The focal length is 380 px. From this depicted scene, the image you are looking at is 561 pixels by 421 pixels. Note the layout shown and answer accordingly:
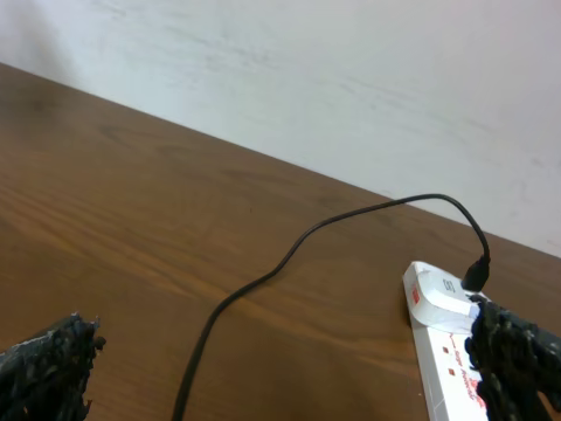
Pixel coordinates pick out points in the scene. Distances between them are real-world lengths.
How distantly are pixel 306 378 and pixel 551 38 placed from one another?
51.8 centimetres

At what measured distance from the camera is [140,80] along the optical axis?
608 mm

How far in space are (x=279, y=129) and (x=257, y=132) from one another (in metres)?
0.04

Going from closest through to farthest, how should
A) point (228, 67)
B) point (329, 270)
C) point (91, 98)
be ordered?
point (329, 270) → point (228, 67) → point (91, 98)

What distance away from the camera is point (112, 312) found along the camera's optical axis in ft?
0.94

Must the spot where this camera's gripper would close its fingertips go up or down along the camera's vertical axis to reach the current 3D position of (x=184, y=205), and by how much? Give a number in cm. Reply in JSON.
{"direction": "up", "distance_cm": 4.0}

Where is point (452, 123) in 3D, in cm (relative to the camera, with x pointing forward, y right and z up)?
(55.8, 25.2, 12.8)

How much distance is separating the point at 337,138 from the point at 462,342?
36.1 cm

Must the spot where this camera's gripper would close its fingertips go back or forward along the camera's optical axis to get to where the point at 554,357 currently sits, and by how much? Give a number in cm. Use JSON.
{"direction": "back", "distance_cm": 2.6}

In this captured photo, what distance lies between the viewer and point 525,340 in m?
0.08

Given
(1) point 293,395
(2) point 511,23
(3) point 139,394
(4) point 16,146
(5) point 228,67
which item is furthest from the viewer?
(5) point 228,67

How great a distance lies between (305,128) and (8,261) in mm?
431

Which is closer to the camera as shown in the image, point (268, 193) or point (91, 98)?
point (268, 193)

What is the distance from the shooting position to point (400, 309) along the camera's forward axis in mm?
381

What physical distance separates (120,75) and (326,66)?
0.33 m

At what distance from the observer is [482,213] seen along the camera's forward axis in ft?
2.02

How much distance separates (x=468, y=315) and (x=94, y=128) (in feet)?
1.70

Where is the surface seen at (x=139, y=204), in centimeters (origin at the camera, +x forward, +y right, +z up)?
(41.2, -15.4, 0.7)

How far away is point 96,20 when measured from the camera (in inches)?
22.62

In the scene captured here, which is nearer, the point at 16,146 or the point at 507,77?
the point at 16,146

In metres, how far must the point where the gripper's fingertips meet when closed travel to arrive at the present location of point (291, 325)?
0.24

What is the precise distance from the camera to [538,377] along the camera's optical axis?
73 millimetres

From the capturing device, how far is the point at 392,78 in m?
0.54

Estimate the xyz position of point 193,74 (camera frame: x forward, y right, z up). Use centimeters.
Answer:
(58.9, -13.6, 21.3)

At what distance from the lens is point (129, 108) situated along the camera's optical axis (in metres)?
0.62

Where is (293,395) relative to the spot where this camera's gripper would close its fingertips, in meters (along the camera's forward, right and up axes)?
(0.175, 0.012, -0.097)

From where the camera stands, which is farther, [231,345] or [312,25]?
[312,25]
